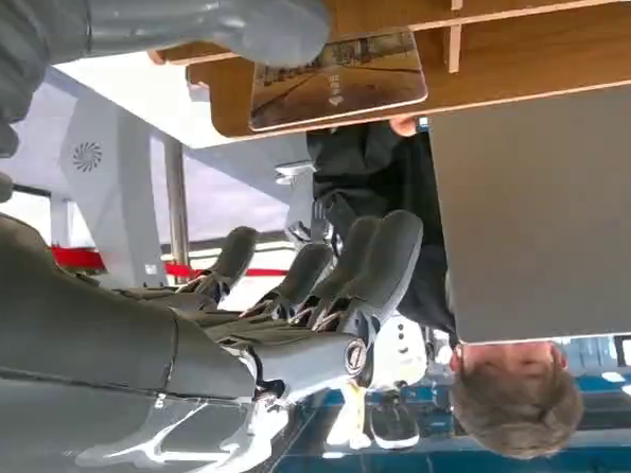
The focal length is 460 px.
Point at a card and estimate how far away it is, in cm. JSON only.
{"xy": [337, 80], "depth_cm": 14.6}
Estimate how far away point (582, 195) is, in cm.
31.2
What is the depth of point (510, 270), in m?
0.306
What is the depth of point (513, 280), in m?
0.304
